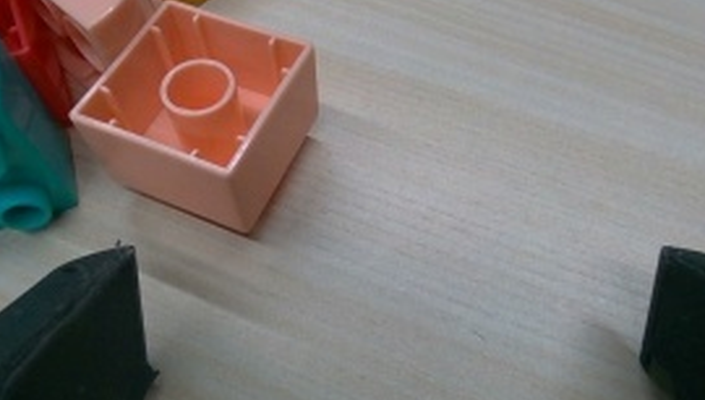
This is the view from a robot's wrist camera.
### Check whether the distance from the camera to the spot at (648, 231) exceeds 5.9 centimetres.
yes

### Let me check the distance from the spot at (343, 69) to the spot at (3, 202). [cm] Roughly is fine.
approximately 8 centimetres

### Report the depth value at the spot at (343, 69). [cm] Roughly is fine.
approximately 13 centimetres

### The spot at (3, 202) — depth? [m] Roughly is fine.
approximately 0.10 metres

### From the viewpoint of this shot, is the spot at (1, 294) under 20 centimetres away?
yes

